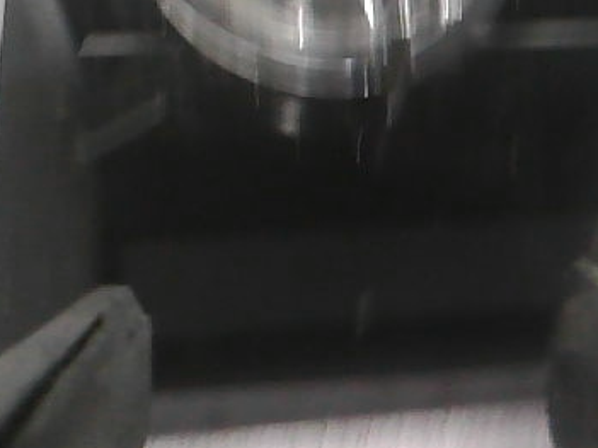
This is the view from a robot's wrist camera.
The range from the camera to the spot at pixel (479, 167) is 35.7 cm.
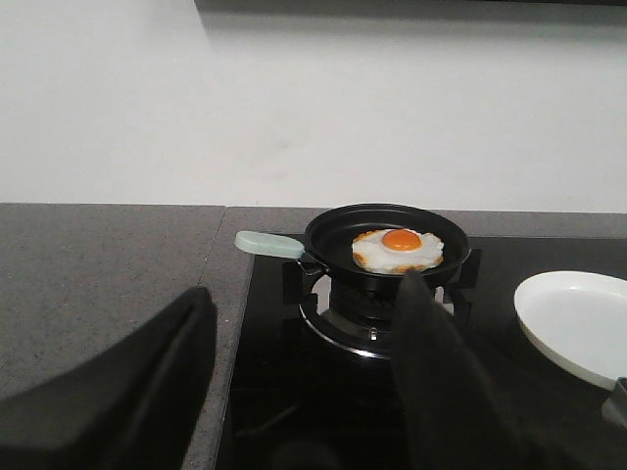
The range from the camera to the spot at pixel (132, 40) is 66.1 cm.
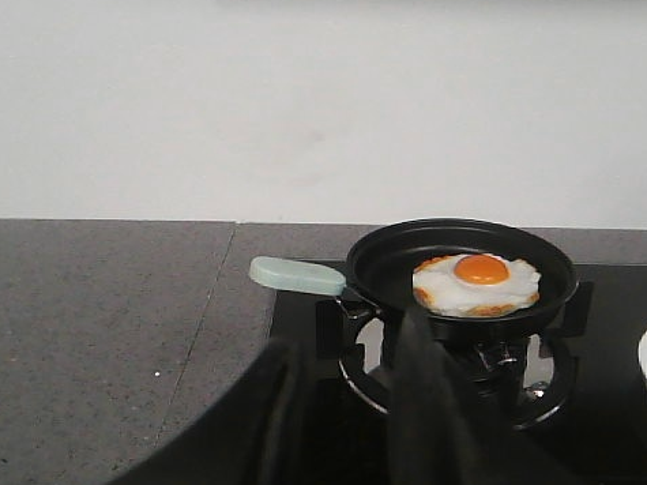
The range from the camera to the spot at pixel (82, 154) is 74.9 cm.
